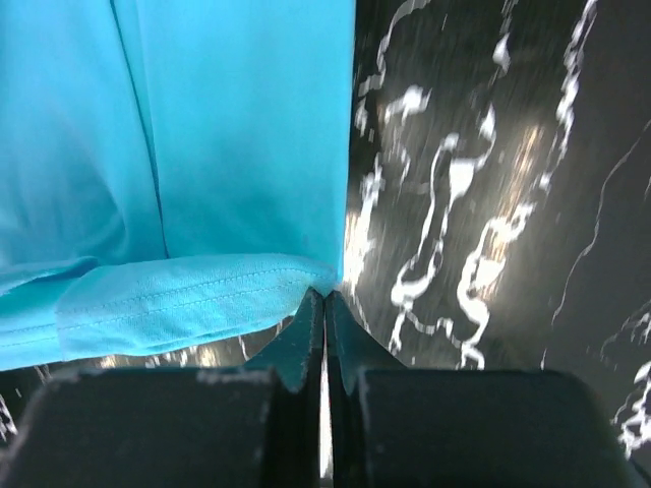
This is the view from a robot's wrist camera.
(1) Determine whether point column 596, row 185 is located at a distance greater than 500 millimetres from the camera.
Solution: no
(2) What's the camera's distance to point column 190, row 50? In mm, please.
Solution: 188 millimetres
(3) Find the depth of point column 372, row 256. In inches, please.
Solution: 9.3 inches
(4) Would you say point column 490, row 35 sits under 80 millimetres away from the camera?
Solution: no
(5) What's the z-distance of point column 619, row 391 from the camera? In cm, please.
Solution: 27.4 centimetres
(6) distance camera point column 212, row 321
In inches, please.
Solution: 6.2 inches
